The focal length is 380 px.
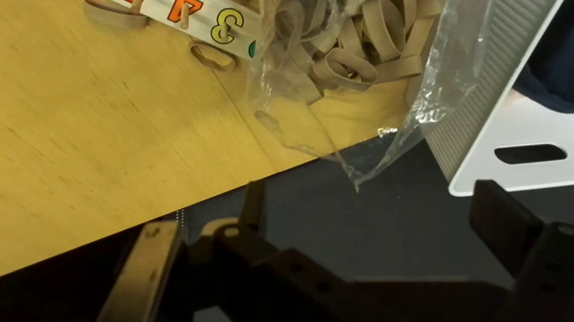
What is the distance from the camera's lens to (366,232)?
58.3 centimetres

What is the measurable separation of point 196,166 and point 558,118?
517 mm

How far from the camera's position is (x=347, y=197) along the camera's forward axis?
24.13 inches

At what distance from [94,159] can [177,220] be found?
0.183 metres

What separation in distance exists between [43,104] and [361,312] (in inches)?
18.48

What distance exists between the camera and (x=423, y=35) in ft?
0.866

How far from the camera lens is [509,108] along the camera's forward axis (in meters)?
0.515

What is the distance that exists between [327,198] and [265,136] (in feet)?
0.546

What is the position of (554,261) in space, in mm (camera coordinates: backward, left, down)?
(-95, -69, 26)

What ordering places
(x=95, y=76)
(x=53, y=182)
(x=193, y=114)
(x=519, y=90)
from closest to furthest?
(x=519, y=90), (x=95, y=76), (x=193, y=114), (x=53, y=182)

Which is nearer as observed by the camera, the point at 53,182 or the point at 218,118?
the point at 218,118

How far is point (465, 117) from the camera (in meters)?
0.363

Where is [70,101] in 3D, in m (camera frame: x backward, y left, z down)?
(-0.437, 0.243, -0.067)

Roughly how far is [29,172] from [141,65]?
227 mm

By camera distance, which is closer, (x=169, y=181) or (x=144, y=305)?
(x=144, y=305)

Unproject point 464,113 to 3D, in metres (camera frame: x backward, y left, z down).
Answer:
(-0.363, -0.174, -0.046)

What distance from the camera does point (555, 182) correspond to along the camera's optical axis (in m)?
0.456

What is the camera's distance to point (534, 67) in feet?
1.021

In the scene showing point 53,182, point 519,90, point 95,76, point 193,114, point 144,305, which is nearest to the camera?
point 144,305

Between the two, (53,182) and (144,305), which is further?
(53,182)

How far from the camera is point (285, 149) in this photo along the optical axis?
545mm

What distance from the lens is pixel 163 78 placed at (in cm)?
43.2

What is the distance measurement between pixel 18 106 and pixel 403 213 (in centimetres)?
52.6
